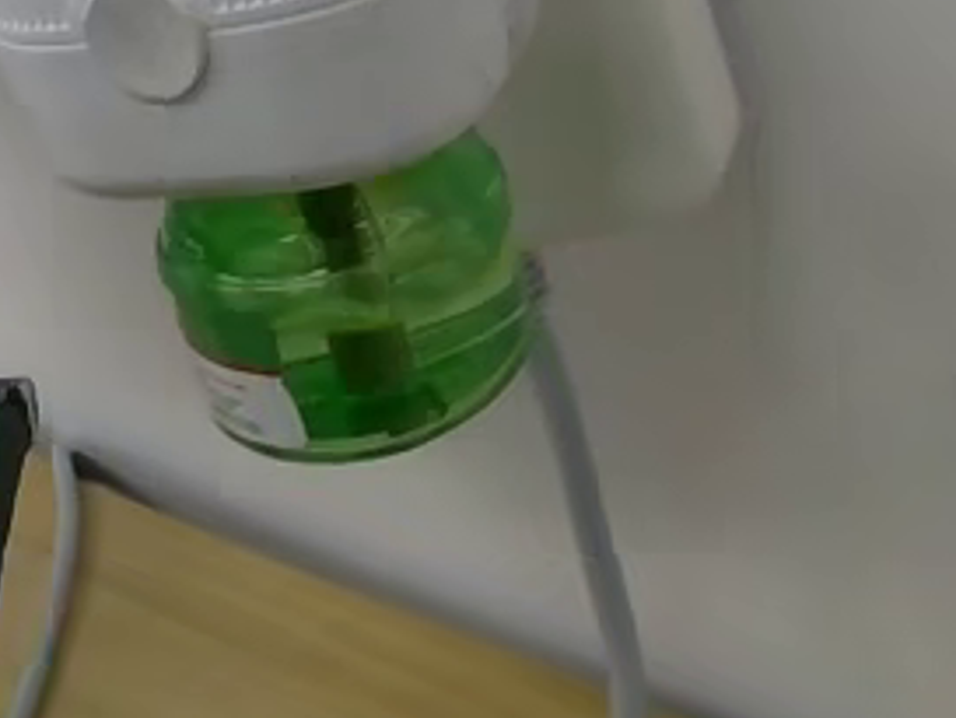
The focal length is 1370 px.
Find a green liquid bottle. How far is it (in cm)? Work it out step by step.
Position in the image: (425, 344)
Edges: (194, 349), (522, 273)
Apparent size = √((522 - 194)² + (349 - 273)²) = 337 px
Real size ≈ 4.0 cm
Distance = focal length · real size / apparent size = 1370 · 4.0 / 337 = 16.3 cm
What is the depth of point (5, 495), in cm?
9.6
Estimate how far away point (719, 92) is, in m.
0.22
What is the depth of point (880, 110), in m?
0.22
